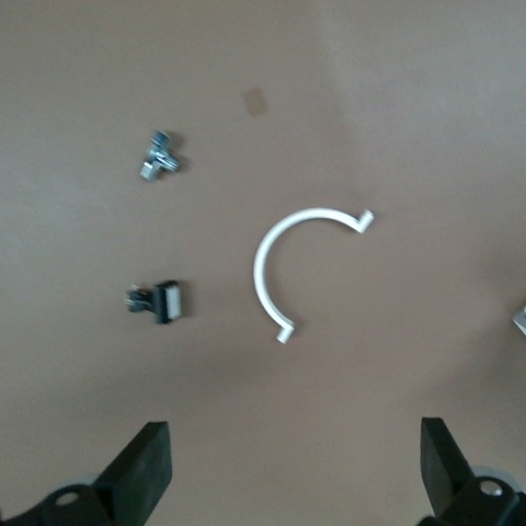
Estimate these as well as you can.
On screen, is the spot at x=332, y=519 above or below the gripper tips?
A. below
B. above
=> A.
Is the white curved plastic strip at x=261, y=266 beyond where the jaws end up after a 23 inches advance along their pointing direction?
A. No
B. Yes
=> A.
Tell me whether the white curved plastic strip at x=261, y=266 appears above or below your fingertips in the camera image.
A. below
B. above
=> B.
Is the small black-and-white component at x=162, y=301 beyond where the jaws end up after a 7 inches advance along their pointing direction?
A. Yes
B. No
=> A.
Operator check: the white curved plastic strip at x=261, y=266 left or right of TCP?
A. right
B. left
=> B.
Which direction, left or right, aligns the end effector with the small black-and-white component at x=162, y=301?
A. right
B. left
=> B.
